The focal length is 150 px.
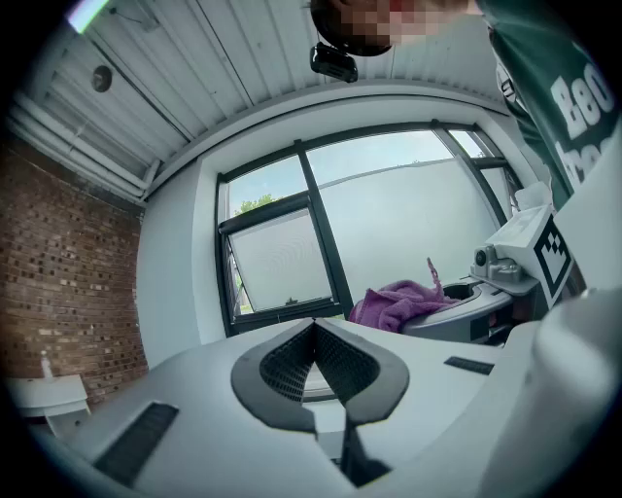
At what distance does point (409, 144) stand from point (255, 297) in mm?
2138

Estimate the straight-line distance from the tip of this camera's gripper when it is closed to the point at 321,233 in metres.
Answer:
0.888

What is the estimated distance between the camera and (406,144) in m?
1.171

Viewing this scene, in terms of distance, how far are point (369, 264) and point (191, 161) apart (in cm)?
190.7

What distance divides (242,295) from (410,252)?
1.427 meters

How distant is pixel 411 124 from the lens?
1.174 metres

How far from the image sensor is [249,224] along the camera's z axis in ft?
3.686

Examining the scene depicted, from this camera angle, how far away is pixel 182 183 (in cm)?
105.8

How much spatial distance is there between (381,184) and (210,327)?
168.3 cm

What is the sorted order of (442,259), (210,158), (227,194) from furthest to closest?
(227,194)
(210,158)
(442,259)

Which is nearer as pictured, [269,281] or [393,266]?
[393,266]

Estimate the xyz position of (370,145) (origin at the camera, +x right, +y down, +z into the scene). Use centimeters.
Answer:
(56.5, -99.2, 120.8)

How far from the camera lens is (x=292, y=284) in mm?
1193

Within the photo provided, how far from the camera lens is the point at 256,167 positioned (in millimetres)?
1317

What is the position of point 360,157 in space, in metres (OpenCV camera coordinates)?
(0.436, -0.831, 1.194)

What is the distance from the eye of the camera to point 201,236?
3.154 feet

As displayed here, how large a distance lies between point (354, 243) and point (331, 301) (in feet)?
1.437

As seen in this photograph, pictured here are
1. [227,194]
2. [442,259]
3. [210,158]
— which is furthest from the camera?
[227,194]

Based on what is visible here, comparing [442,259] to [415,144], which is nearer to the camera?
[442,259]

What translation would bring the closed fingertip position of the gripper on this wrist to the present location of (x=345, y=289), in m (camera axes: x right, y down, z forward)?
(0.192, 0.204, 0.756)

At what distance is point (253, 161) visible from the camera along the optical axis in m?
1.322

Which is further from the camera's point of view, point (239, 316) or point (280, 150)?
point (280, 150)

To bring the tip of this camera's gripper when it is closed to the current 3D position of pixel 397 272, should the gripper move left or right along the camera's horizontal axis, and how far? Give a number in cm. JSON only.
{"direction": "right", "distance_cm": 60.5}

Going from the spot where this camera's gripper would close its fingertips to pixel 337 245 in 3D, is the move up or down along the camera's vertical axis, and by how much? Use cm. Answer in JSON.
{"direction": "up", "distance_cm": 6.6}

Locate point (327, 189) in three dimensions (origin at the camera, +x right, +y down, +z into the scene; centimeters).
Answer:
(11.8, -47.8, 115.6)

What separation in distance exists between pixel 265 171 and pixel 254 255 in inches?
32.85

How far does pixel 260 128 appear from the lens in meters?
1.020
